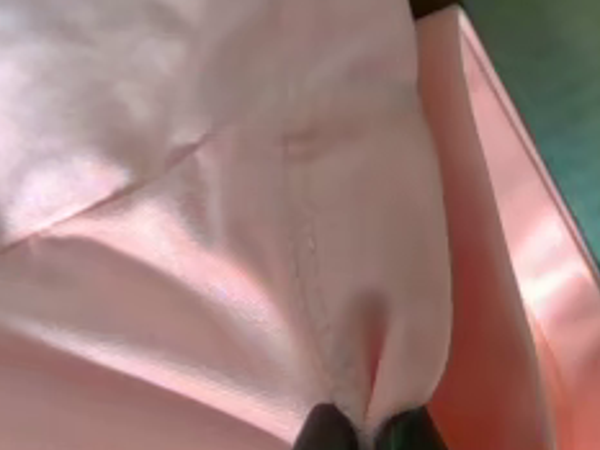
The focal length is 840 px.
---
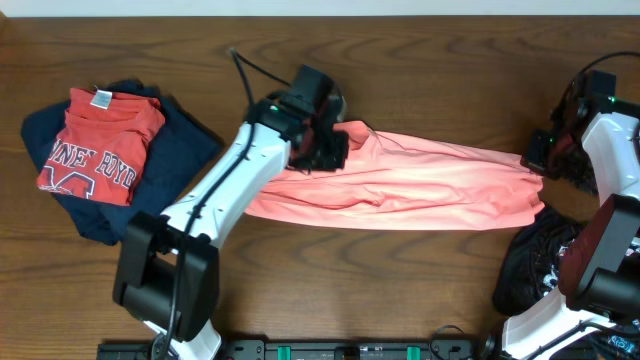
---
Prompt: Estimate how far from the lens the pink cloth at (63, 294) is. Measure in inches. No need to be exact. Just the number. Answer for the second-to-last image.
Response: 7

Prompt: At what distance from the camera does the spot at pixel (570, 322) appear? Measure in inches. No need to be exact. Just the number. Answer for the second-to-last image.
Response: 6

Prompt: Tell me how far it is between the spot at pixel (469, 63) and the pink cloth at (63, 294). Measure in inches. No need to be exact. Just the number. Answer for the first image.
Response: 3

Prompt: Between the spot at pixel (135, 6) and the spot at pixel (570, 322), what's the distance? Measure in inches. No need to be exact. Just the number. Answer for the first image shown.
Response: 4

